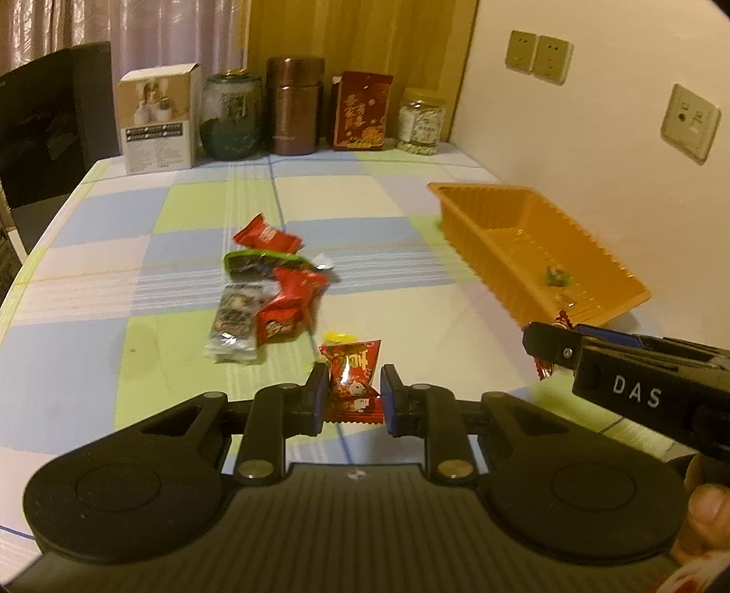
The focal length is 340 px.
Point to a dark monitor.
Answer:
(55, 119)

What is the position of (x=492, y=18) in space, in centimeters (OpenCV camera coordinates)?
(30.9, -61.1, 54.1)

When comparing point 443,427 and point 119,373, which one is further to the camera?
point 119,373

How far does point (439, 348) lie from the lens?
30.5cm

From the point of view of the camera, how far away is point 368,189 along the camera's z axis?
53.8 cm

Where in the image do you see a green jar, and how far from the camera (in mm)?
(231, 117), 525 mm

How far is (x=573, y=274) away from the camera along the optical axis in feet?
1.36

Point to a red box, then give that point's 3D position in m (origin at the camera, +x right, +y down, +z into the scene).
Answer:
[363,112], at (0.016, -0.346, 0.608)

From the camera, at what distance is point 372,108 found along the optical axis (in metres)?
0.61

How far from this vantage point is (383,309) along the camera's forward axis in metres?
0.34

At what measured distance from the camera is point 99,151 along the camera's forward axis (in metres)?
0.61

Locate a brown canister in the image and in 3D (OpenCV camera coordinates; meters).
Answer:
(294, 105), at (-0.111, -0.336, 0.557)

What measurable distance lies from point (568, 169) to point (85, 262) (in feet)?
2.45

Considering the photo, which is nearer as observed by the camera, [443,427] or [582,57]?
[443,427]

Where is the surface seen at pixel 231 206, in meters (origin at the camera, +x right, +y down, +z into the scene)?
(-0.176, -0.117, 0.456)

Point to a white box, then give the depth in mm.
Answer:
(158, 119), 457 mm

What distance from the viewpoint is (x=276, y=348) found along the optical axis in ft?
0.94

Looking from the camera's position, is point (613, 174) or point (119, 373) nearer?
point (119, 373)

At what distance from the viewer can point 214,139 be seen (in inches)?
21.43

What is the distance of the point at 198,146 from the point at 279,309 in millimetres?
456

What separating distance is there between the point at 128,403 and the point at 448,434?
25.5cm

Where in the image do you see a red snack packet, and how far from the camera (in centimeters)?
(351,377), 15.0 centimeters

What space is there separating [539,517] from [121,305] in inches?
14.45
